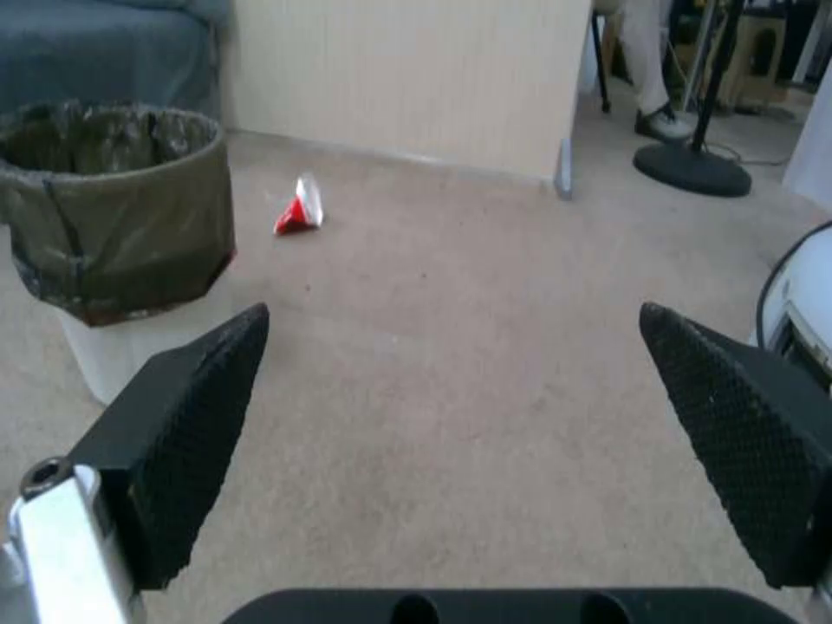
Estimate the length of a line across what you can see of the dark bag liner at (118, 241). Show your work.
True size ~ 27.0 cm
Opposite edges: (108, 105), (124, 319)
Size in the image = sqrt((124 - 108)**2 + (319 - 105)**2) = 215 px
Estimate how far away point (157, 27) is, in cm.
118.8
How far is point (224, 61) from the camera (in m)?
1.493
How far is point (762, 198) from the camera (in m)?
1.405
